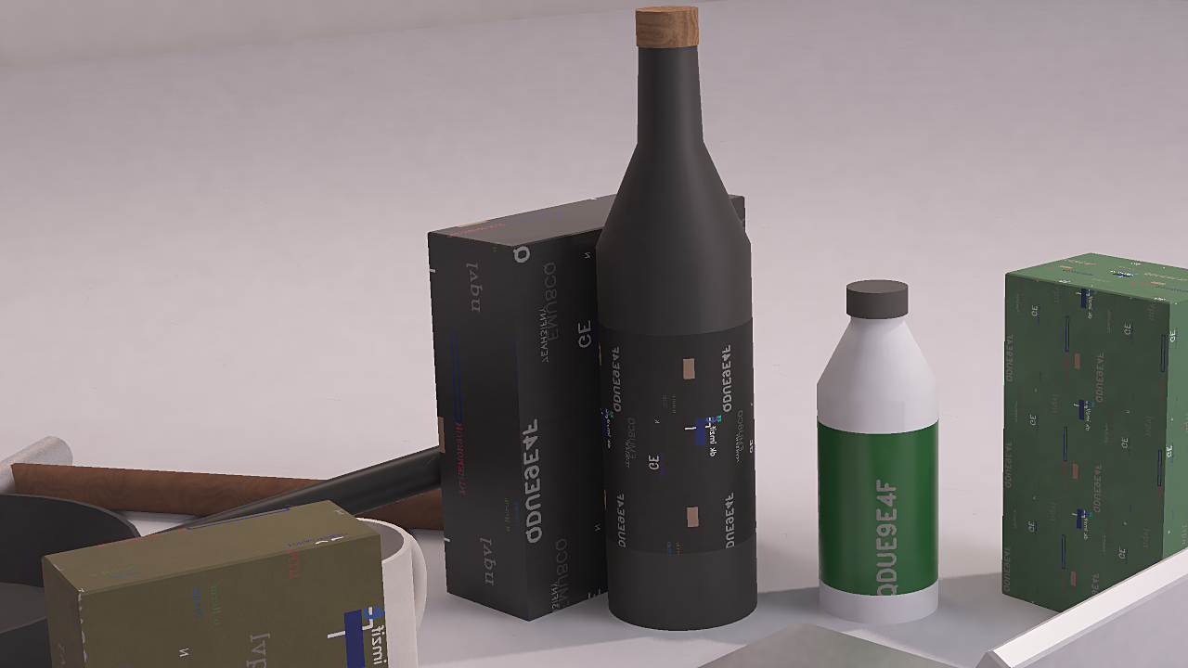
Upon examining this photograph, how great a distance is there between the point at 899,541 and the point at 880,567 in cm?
1.6

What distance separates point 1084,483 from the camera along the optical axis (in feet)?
3.367

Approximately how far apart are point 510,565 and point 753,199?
3.885ft

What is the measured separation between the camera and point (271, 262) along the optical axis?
1974 millimetres

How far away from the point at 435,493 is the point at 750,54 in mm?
2405

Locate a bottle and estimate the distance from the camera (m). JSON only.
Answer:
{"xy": [676, 360], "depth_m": 1.016}

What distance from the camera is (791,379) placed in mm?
1502

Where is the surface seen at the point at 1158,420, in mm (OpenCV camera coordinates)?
(261, 40, 985)

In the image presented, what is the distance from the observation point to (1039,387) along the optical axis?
1.038 meters

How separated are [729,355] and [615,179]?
4.403ft

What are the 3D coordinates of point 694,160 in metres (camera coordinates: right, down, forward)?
(0.048, -0.083, 1.016)

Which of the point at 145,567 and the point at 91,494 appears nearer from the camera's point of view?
the point at 145,567

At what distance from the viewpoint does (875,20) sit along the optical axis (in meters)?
3.985

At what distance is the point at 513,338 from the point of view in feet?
3.389

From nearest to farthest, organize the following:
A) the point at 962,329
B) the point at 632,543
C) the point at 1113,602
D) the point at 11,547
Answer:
the point at 1113,602
the point at 632,543
the point at 11,547
the point at 962,329

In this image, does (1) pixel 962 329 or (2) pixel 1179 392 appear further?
(1) pixel 962 329

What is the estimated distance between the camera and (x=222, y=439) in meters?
1.407

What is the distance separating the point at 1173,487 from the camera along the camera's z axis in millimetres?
994
